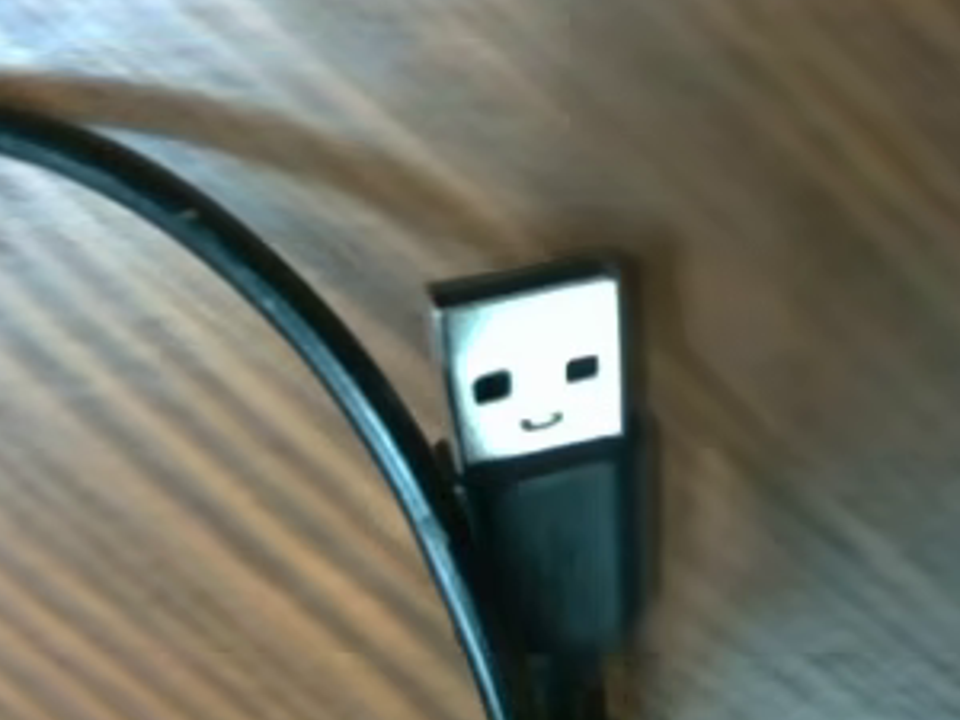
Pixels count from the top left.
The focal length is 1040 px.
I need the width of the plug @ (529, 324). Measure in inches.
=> about 0.5 in
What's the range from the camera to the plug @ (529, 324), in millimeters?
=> about 69 mm
